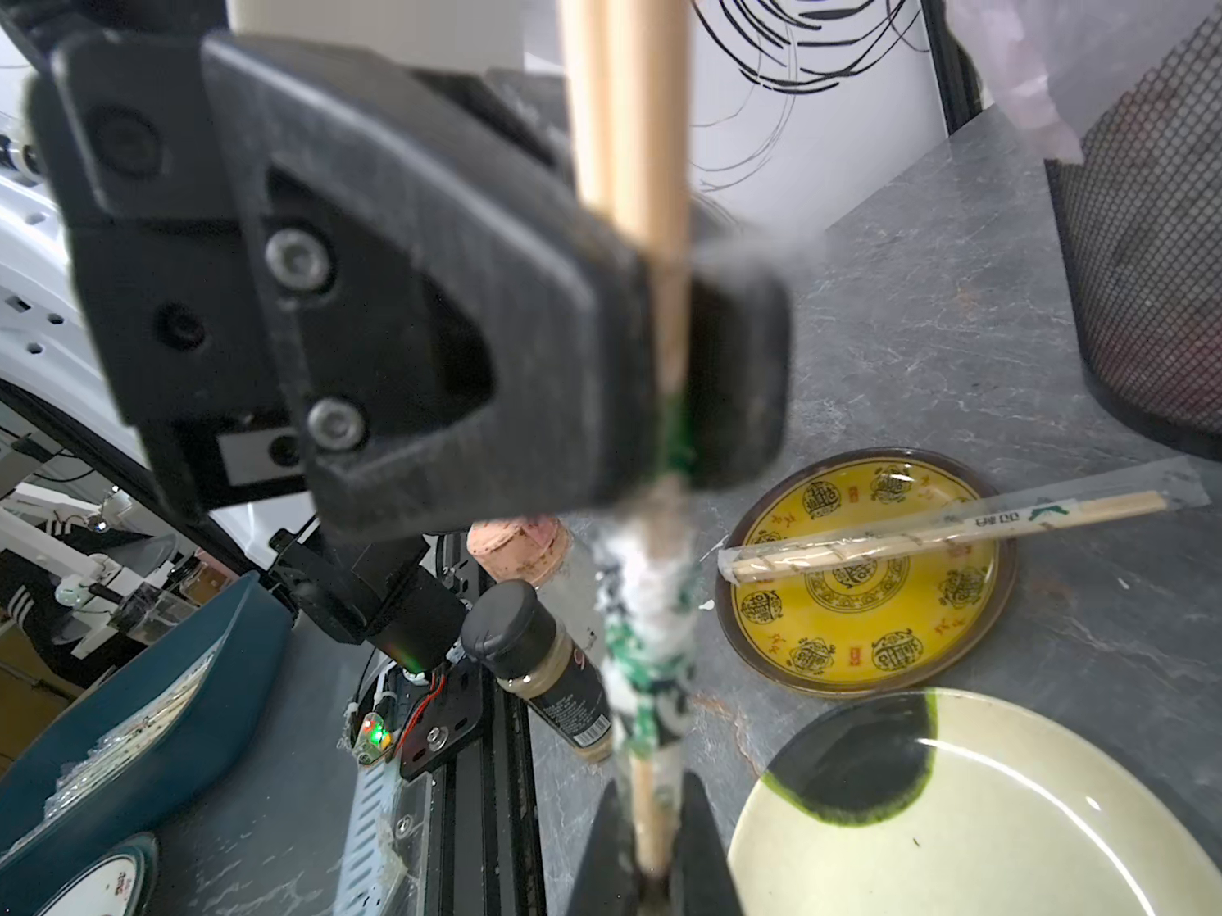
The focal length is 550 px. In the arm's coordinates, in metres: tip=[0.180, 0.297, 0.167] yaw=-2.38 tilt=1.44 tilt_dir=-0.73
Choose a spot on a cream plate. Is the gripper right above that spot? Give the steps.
Cream plate: at (986, 852)
Spot straight below the gripper: below the picture
Error right in the picture ≈ 0.048 m
Error up in the picture ≈ 0.040 m
Picture right, in the arm's axes = (cos(yaw), sin(yaw)) = (cos(-2.38), sin(-2.38)) = (-0.724, -0.690)
Picture up, in the arm's axes = (-sin(yaw), cos(yaw)) = (0.690, -0.724)
Move = error right * picture right + error up * picture up = 0.048 * (-0.724, -0.690) + 0.040 * (0.690, -0.724) = (-0.007, -0.062) m
Target = tip + move = (0.180, 0.297) + (-0.007, -0.062) = (0.173, 0.235) m
Length of the move = sqrt((-0.007)^2 + (-0.062)^2) = 0.062 m
Lined up (within 0.02 m)? 0.062 >= 0.02, so no
